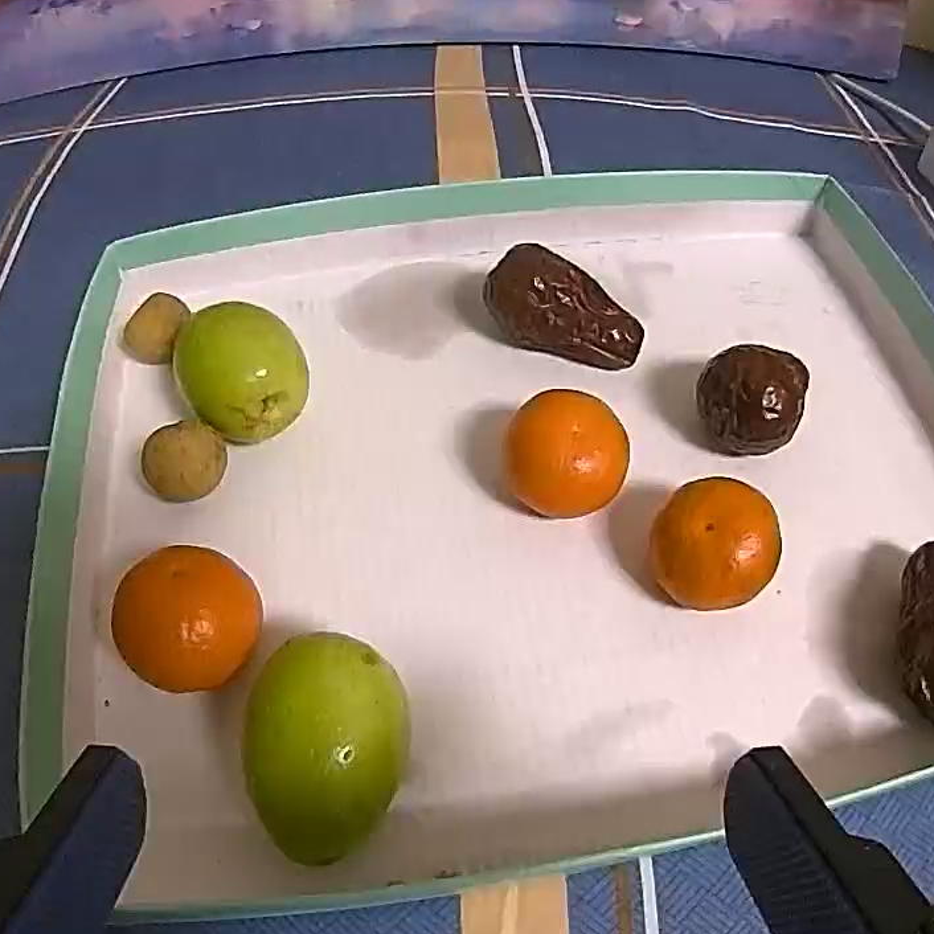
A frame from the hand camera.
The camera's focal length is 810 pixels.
If the left arm grips the tray seen at (582, 716) across its width and the right arm grips the wrinkled dark date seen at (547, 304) the same way, which arm's gripper is open narrower, left arm or right arm? Answer: right arm
If the picture were gradually cropped from its left side, which of the green fruit seen at (326, 728) or the wrinkled dark date would survive longer? Answer: the wrinkled dark date
Which way, right or left in the image, would the wrinkled dark date be shoved if the green fruit seen at (326, 728) were pushed straight into it? Answer: right
Claim one: the tray seen at (582, 716) is bigger than the wrinkled dark date. Claim two: the wrinkled dark date is bigger than the tray seen at (582, 716). Which claim is false, claim two or claim one? Answer: claim two
Would a stick that only spans the distance from the camera to the green fruit seen at (326, 728) be long enough to touch the wrinkled dark date from the camera? Answer: no
Switching sharp focus from the wrinkled dark date to the green fruit seen at (326, 728), should the focus distance move farther or nearer? Answer: nearer
